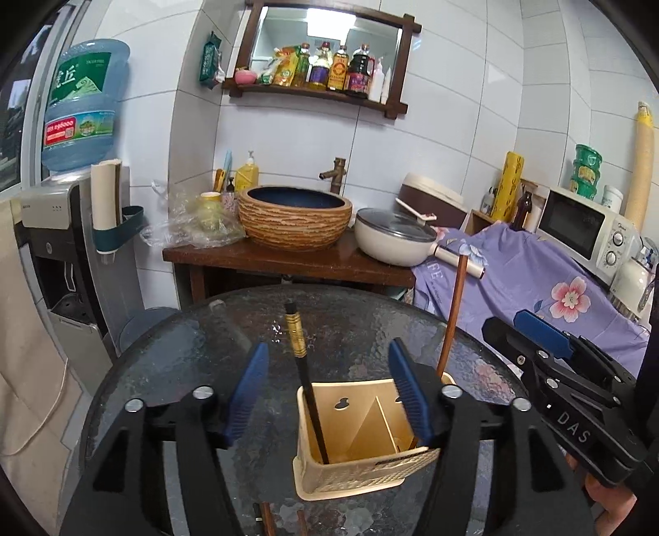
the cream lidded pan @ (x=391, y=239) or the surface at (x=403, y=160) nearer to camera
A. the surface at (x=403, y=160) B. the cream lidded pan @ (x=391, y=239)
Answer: B.
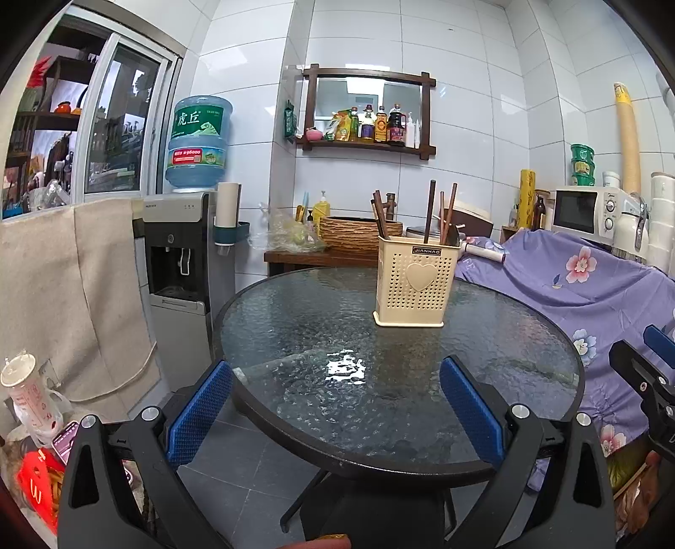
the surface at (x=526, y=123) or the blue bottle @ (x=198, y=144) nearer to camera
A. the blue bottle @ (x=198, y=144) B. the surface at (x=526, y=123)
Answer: A.
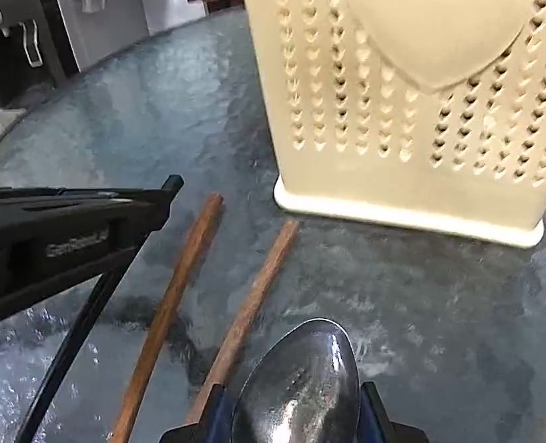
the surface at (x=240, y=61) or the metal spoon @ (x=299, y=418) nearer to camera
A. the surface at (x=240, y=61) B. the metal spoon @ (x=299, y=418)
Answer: B.
